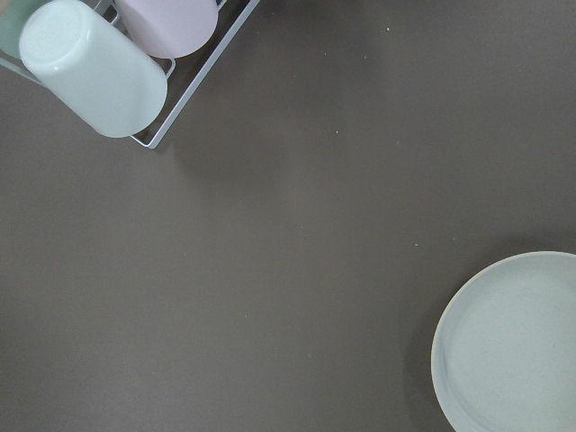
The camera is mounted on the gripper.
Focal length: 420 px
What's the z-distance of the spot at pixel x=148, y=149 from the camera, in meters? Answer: It's about 0.426 m away.
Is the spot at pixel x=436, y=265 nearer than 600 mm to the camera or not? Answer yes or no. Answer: yes
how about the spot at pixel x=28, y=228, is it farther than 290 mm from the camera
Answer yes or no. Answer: yes
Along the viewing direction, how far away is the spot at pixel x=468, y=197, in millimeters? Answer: Depth: 400 mm.
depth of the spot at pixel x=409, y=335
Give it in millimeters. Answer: Close to 404 mm.
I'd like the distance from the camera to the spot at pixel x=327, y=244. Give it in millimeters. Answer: About 410 mm from the camera.
